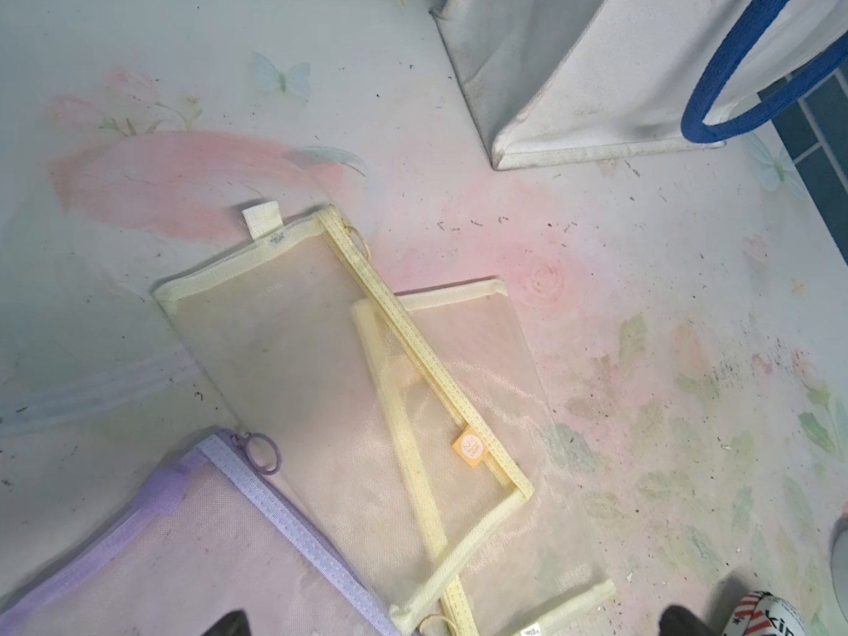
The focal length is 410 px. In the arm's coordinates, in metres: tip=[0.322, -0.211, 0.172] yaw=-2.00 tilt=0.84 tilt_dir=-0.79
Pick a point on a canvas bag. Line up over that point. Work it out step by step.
Canvas bag: pixel (597, 72)
Spot straight below the gripper: (355, 555)
Error right in the image: about 0.134 m
Error up in the image: about 0.296 m
Image right, in the arm's axes = (cos(yaw), sin(yaw)) = (cos(-2.00), sin(-2.00)) = (-0.416, -0.909)
Image up, in the arm's axes = (-sin(yaw), cos(yaw)) = (0.909, -0.416)
Move = error right * image right + error up * image up = 0.134 * (-0.416, -0.909) + 0.296 * (0.909, -0.416) = (0.213, -0.245) m
Target = tip + move = (0.322, -0.211) + (0.213, -0.245) = (0.535, -0.456) m
Length of the move = sqrt(0.213^2 + (-0.245)^2) = 0.325 m
Lined up to begin with (within 0.02 m)? 0.325 >= 0.02, so no
